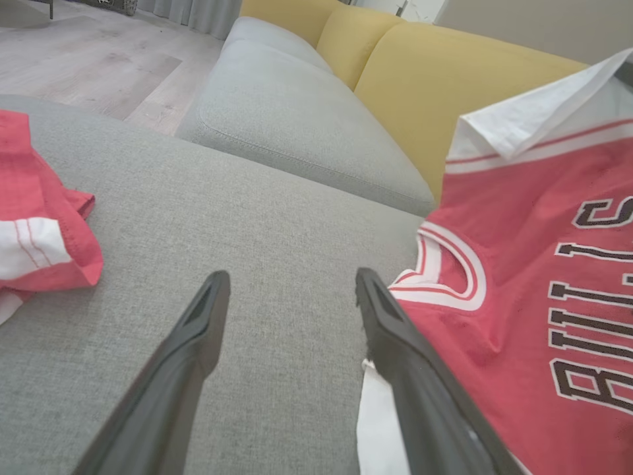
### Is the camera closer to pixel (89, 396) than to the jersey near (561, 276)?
Yep

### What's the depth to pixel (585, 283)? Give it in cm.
22.3 cm

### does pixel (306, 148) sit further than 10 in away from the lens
Yep

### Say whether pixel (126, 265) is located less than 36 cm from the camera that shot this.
Yep

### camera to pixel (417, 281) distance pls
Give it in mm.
282 mm

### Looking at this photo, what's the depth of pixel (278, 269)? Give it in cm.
25.4 cm

